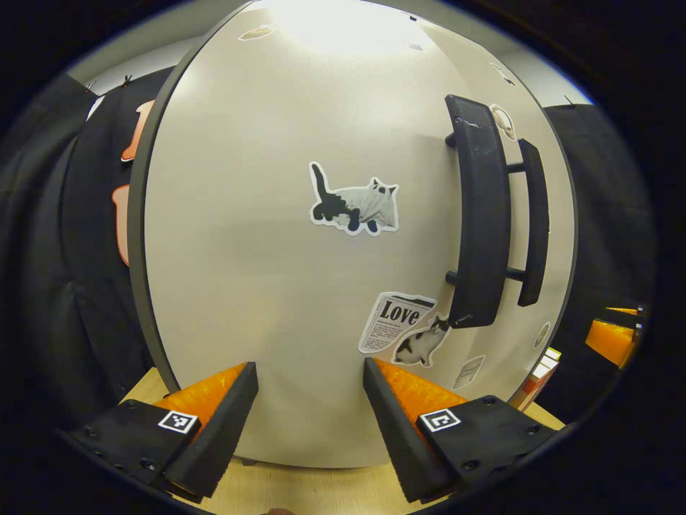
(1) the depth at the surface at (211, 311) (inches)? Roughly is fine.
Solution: 5 in.
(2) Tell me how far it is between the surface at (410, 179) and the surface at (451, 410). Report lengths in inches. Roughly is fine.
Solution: Roughly 6 in in a straight line.
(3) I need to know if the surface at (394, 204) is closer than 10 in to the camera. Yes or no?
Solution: yes
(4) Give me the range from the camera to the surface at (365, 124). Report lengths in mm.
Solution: 131 mm, roughly.
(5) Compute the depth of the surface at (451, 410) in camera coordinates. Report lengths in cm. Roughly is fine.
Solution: The camera is 7 cm from the surface at (451, 410).
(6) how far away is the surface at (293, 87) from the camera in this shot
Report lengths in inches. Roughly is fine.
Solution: 5 in from the camera.
